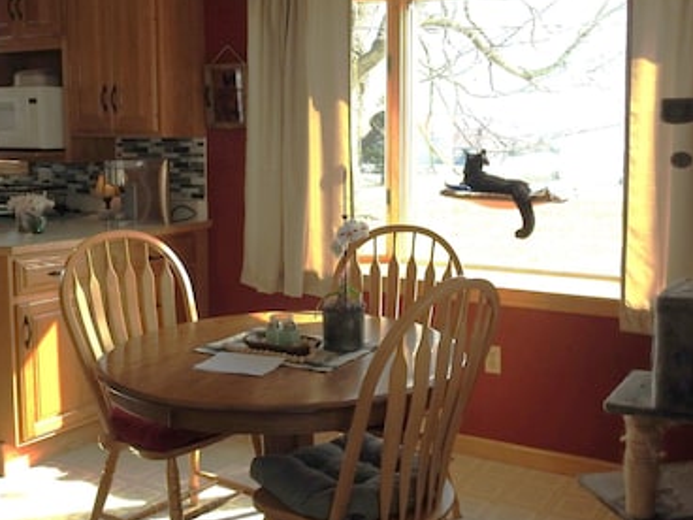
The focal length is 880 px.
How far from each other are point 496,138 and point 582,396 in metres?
1.13

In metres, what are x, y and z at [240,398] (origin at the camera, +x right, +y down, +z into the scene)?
(-0.24, 0.31, 1.99)

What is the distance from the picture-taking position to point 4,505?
10.3 ft

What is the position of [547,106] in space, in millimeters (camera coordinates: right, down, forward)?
(824, -630, 3553)

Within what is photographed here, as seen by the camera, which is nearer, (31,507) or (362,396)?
(362,396)

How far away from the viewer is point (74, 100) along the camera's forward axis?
4.12 m

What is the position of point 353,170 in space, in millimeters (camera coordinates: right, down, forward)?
(28, -373, 3637)

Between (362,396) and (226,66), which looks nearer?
(362,396)

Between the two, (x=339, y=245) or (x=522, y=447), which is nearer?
(x=339, y=245)

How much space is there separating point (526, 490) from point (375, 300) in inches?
35.5

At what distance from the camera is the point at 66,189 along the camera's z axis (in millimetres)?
4671

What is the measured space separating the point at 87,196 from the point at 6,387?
1.48 metres

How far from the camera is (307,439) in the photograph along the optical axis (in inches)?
102

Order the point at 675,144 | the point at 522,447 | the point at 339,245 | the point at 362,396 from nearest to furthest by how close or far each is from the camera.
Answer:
1. the point at 362,396
2. the point at 339,245
3. the point at 675,144
4. the point at 522,447

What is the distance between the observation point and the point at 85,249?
8.91ft

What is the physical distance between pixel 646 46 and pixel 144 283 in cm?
186

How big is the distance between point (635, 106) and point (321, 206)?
1350mm

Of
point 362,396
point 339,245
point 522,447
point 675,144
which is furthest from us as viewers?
point 522,447

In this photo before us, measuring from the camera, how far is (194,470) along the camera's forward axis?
3.02m

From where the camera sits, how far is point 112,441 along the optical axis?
2.56 meters

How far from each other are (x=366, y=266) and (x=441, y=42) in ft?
3.36

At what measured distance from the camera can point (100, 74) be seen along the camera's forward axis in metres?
4.01

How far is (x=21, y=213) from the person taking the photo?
365 centimetres
